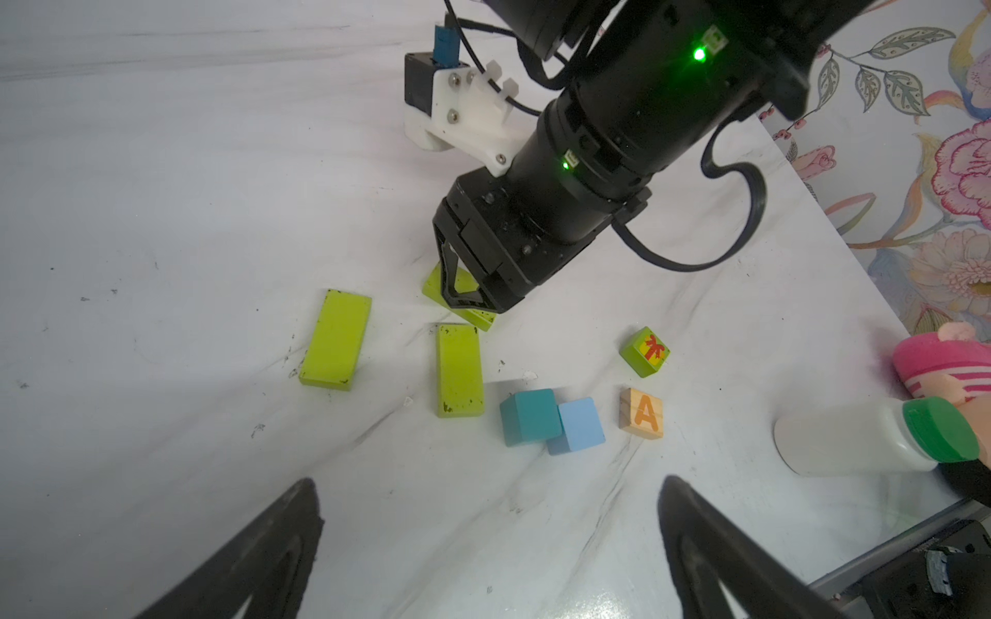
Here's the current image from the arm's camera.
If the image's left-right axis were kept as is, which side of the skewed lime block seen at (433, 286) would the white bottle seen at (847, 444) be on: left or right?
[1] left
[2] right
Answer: [2]
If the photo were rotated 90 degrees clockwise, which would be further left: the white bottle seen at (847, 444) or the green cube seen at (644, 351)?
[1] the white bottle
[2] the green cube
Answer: [1]
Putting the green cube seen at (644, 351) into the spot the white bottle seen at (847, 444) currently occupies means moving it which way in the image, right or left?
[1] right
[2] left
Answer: [1]
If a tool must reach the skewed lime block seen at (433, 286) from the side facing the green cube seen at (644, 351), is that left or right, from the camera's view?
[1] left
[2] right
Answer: [2]
